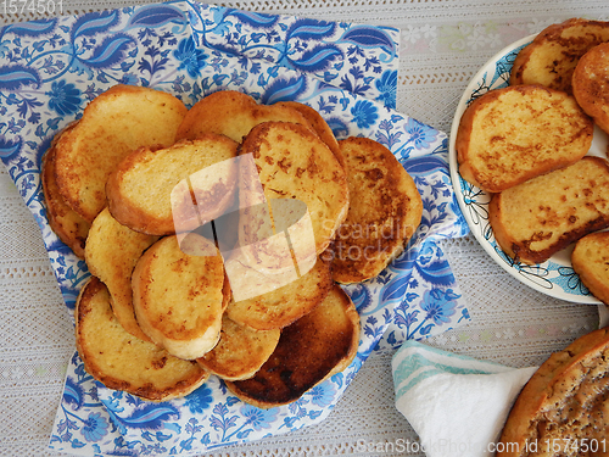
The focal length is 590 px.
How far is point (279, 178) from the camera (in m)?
0.456
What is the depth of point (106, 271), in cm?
46.1
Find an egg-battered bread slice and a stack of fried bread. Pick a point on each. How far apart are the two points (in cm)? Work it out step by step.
Egg-battered bread slice: pixel (374, 211), depth ~ 49.9 cm
Stack of fried bread: pixel (218, 239), depth ~ 45.5 cm
Offset in the image plane ~ 12.6 cm
Depth offset = 49.9 - 45.5 = 4.4 cm
Distance = sqrt(offset in the image plane**2 + depth offset**2) = sqrt(12.6**2 + 4.4**2) = 13.3 cm
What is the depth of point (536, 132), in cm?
52.1
